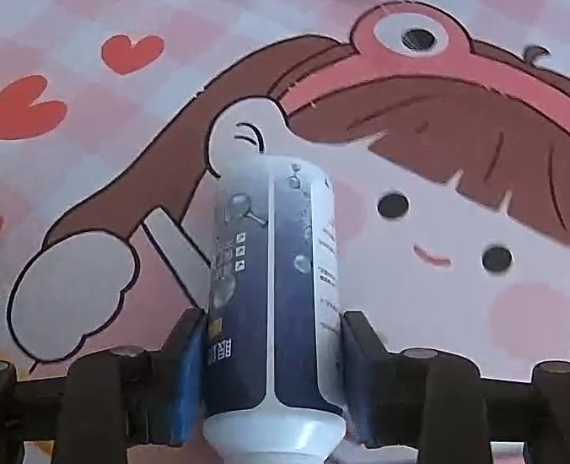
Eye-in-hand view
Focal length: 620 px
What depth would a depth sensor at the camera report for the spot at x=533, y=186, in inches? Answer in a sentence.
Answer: The camera's distance to the spot at x=533, y=186 comes out to 7.9 inches.
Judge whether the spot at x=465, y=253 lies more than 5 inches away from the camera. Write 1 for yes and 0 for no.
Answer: 1
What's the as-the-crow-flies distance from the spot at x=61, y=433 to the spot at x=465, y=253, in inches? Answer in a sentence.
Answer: The straight-line distance between the spot at x=61, y=433 and the spot at x=465, y=253 is 5.6 inches.
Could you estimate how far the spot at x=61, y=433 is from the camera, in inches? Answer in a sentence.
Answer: From where the picture was taken, the spot at x=61, y=433 is about 2.8 inches away.
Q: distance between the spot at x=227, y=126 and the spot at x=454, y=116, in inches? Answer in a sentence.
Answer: A straight line from the spot at x=227, y=126 to the spot at x=454, y=116 would be 3.2 inches long.
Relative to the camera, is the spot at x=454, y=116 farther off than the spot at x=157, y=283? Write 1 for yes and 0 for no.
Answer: 1
